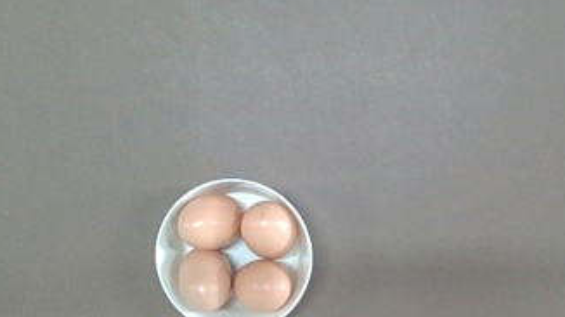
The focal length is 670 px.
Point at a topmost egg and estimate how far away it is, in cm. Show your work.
Location: (208, 222)
Edges: (177, 221), (240, 221)
Size in pixels = 240 - 177 = 63 px
Actual size: about 4.6 cm
Distance from the camera = focal length * actual size / size in pixels = 670 * 4.6 / 63 = 48.9 cm
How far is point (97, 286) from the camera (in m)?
0.559
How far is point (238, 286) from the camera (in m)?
0.521
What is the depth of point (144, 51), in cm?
53.4
